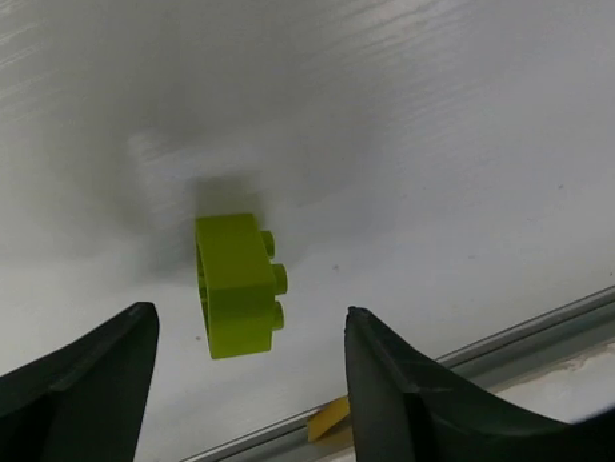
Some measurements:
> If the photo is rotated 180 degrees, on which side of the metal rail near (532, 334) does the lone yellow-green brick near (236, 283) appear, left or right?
right
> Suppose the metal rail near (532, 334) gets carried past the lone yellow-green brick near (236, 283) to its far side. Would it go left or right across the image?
left
